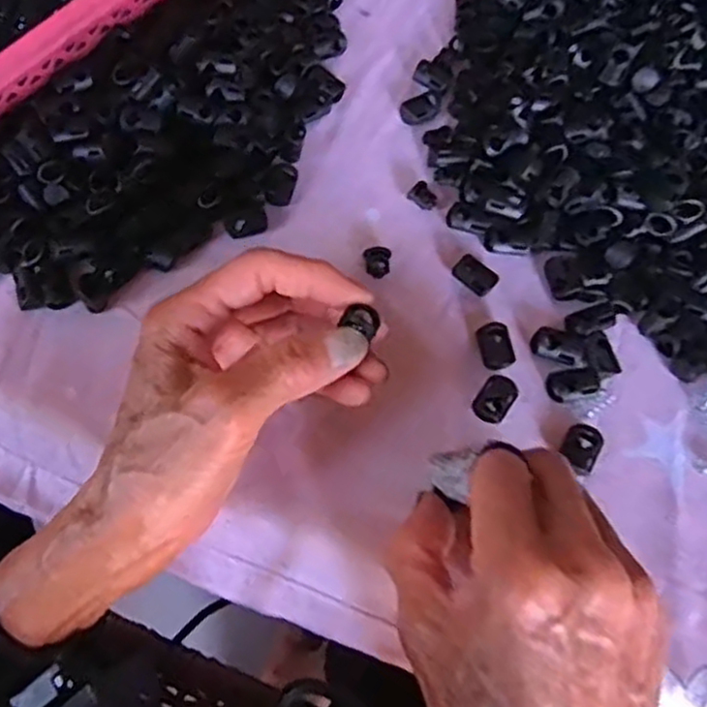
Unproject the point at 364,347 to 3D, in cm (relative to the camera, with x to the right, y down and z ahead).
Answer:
(0.2, -0.4, 27.4)

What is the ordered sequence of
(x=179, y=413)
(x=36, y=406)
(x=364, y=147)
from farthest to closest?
(x=364, y=147) → (x=36, y=406) → (x=179, y=413)

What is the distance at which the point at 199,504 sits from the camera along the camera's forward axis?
0.857 feet

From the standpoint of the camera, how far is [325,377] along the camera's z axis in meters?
0.271

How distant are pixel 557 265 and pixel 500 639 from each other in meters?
0.183

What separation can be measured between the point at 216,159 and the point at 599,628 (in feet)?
0.781

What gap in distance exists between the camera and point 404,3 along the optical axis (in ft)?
1.337

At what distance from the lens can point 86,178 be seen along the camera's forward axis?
31.9cm

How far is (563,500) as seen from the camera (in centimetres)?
26.7

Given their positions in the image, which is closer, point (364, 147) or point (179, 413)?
point (179, 413)

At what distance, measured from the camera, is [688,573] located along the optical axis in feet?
1.111

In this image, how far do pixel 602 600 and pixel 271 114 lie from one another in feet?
0.814

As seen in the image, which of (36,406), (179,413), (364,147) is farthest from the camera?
(364,147)

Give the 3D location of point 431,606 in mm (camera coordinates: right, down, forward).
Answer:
(23, 84, 269)

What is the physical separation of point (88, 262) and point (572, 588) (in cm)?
22.7

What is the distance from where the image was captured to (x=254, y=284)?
0.274 m

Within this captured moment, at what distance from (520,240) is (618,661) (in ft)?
0.613

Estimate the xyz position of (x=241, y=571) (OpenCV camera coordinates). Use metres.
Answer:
(-0.051, 0.093, 0.322)

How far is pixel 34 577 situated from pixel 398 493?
0.149 metres

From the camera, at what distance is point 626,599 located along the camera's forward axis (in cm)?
24.6

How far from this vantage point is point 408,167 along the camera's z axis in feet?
1.222

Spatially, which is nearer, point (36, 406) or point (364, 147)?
point (36, 406)
